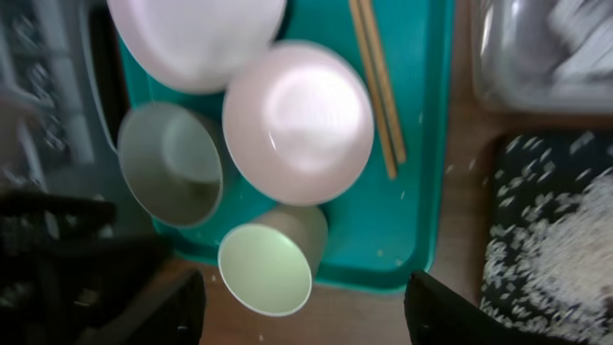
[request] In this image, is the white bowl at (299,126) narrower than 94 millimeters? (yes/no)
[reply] No
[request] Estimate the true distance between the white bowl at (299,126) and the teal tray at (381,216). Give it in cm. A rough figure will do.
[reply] Best guess: 11 centimeters.
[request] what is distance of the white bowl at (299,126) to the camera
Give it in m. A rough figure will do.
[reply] The camera is 0.28 meters from the white bowl at (299,126).
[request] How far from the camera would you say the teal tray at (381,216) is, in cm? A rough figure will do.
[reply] About 28 centimeters.
